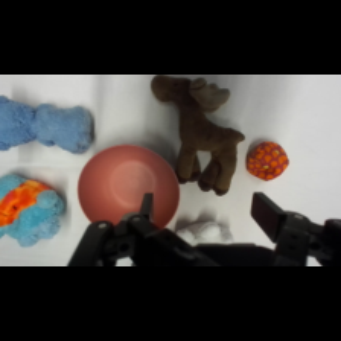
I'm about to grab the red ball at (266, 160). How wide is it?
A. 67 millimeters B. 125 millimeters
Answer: A.
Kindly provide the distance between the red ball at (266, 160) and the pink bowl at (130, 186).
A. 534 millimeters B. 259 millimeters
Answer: B.
